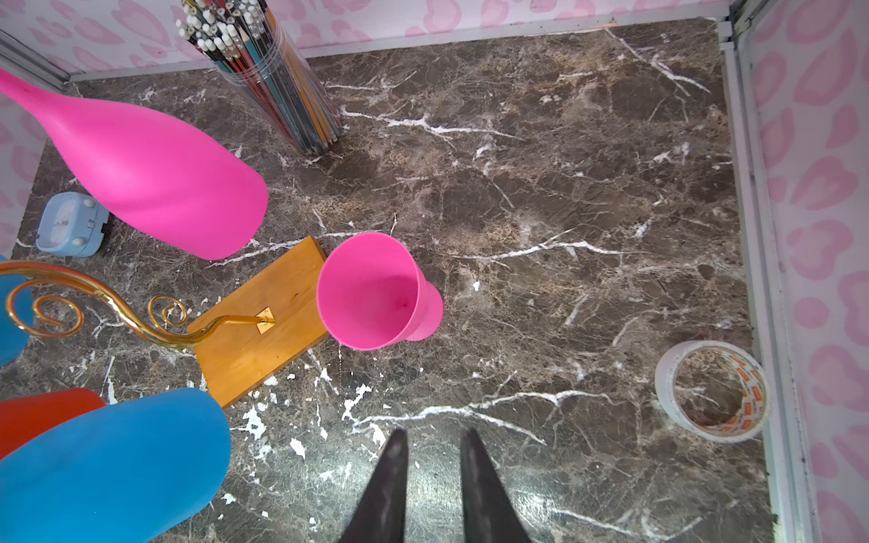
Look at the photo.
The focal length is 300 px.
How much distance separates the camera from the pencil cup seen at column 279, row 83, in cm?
34.5 centimeters
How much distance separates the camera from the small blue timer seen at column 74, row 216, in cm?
45.7 centimeters
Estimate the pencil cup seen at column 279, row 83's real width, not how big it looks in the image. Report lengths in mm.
80 millimeters
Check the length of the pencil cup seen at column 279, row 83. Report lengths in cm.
16.6 centimeters
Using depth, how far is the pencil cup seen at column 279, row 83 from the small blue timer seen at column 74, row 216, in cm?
40.1 centimeters
